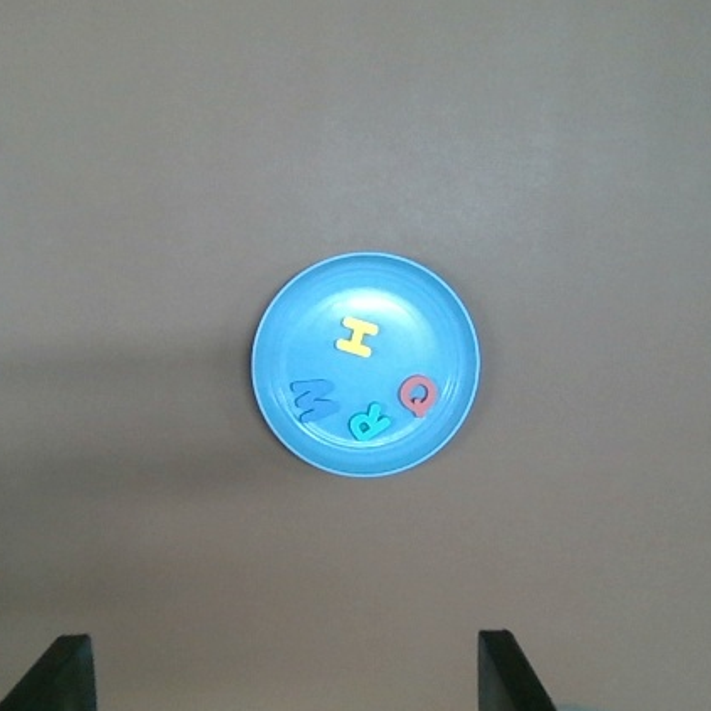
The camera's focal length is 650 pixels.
Input: For a student exercise: find the displacement, in the gripper frame, from the fingertips to the blue plate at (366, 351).
Output: 47 mm right, 57 mm up, 425 mm forward
